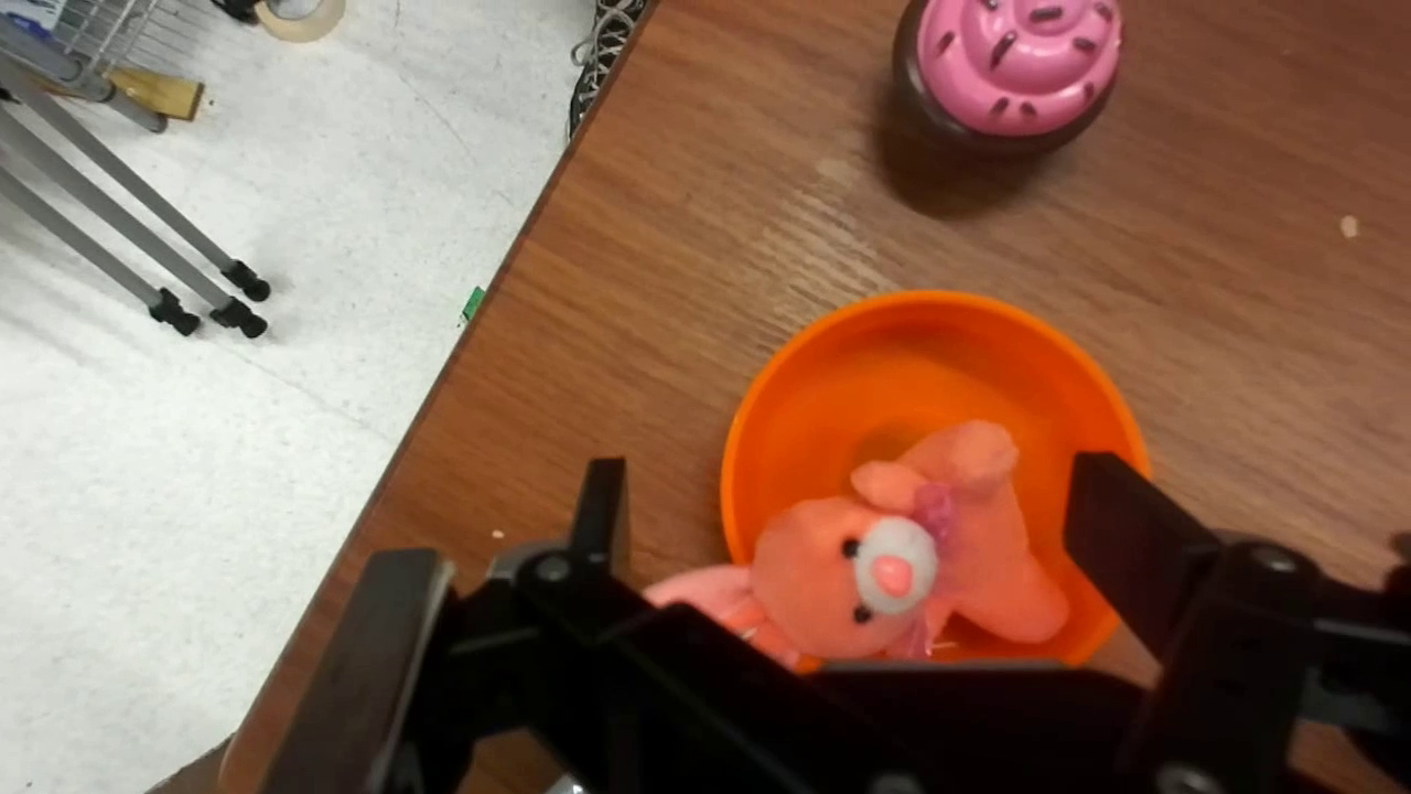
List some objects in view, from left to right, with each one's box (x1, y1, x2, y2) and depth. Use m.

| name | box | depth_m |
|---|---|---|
| yellow wooden block | [110, 67, 204, 121] | 1.033 |
| pink stuffed bunny | [645, 421, 1068, 666] | 0.160 |
| orange bowl | [721, 291, 1150, 665] | 0.199 |
| pink toy cupcake | [894, 0, 1122, 154] | 0.172 |

